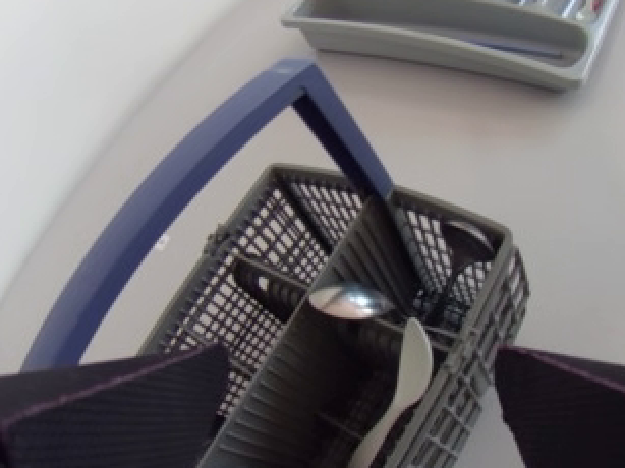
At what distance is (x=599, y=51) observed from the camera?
1.216ft

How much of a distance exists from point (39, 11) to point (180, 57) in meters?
0.268

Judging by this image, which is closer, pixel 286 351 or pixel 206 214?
pixel 286 351

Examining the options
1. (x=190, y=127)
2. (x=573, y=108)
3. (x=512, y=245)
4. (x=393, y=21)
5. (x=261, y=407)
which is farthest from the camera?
(x=190, y=127)

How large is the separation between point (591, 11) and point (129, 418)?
1.781 ft

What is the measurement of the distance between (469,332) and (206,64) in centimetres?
62.0

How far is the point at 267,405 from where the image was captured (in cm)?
21.6

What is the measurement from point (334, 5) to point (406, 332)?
0.496m

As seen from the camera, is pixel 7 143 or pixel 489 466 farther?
pixel 7 143

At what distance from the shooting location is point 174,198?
5.36 inches

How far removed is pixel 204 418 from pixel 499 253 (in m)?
0.142

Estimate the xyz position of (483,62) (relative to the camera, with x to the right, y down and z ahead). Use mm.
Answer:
(157, -162, 390)

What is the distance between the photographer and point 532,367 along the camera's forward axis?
84mm

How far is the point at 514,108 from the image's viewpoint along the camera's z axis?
375 millimetres

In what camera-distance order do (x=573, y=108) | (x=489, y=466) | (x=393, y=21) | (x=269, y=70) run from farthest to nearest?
1. (x=393, y=21)
2. (x=573, y=108)
3. (x=489, y=466)
4. (x=269, y=70)

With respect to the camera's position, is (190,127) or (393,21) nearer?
(393,21)

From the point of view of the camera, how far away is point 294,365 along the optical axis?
0.222m

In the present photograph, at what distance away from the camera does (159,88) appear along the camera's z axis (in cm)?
68.9

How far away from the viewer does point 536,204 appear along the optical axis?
1.038 feet

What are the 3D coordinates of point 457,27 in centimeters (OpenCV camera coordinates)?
(15.6, -23.0, 45.7)

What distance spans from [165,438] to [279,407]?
15.5cm

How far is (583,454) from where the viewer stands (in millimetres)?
62

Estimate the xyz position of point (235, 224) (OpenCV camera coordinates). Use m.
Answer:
(-0.045, -0.005, 0.264)
